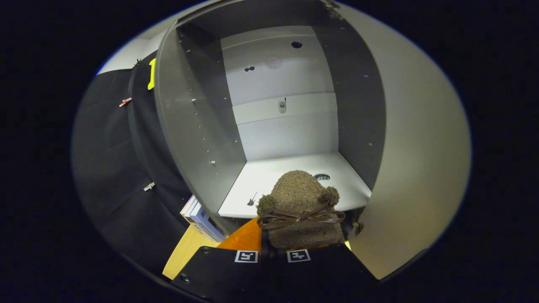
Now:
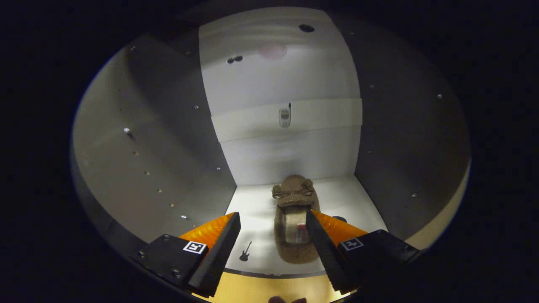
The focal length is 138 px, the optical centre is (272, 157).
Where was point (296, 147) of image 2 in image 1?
[291, 127]
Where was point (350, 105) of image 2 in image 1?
[327, 97]
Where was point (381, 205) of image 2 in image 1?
[357, 165]
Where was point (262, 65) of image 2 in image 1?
[267, 73]
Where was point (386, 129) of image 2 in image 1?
[349, 108]
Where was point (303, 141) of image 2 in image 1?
[295, 122]
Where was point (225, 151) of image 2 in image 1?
[240, 131]
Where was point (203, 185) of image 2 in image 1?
[226, 147]
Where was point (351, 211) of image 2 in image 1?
[334, 171]
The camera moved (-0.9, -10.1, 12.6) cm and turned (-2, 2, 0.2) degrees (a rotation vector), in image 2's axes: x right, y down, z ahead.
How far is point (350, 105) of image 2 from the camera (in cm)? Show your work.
Match in image 1: (327, 97)
Lens distortion: too large to triangulate
Depth by eye ≈ 24.4 cm
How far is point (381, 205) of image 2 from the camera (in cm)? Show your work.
Match in image 1: (357, 165)
Lens distortion: too large to triangulate
Depth by eye ≈ 20.1 cm
